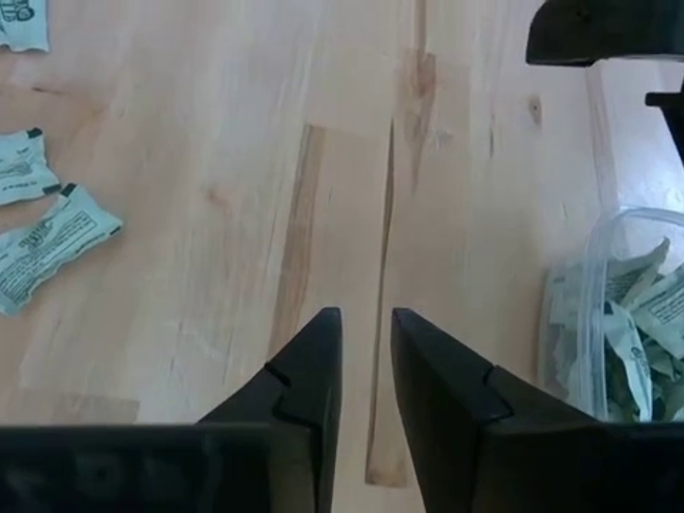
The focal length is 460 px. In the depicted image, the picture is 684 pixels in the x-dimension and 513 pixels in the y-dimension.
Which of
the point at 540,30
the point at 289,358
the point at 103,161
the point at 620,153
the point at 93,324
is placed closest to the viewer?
the point at 289,358

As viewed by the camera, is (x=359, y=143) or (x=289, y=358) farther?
(x=359, y=143)

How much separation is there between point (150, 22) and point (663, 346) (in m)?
0.268

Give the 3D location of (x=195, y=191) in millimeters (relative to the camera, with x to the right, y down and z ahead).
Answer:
(-63, -28, 200)

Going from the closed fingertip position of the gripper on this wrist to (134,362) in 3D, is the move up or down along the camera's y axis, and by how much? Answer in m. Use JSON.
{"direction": "down", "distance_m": 0.022}

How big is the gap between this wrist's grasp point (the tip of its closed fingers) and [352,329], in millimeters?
87

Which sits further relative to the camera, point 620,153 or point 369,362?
point 620,153

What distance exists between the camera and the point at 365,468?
7.03 inches

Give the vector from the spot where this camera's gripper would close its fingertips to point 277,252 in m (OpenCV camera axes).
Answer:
(-0.036, -0.020, 0.090)

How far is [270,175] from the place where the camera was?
0.691 feet

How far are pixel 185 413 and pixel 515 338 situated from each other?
14.4cm

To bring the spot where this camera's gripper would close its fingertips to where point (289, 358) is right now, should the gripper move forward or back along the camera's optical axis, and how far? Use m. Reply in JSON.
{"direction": "back", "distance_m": 0.031}

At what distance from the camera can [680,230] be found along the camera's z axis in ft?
0.842

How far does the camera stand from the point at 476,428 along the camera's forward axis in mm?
65

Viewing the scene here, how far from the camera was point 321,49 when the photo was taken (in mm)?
242

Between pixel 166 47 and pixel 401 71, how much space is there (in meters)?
0.120

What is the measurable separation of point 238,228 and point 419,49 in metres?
0.148

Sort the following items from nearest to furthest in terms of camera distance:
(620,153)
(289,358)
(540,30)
(289,358), (540,30), (620,153)

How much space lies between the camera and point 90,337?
17.1 cm

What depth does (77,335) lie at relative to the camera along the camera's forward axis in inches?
6.69

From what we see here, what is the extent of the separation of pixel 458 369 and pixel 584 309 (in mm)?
130

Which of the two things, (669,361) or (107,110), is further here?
(107,110)

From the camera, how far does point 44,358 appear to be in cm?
16.5

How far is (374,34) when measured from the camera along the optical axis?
10.00 inches

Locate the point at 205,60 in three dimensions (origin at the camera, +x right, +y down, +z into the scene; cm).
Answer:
(-6.6, -9.5, 22.3)

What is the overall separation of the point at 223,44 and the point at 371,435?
0.638 ft

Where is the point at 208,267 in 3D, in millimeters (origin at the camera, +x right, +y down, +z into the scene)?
(-55, 4, 190)
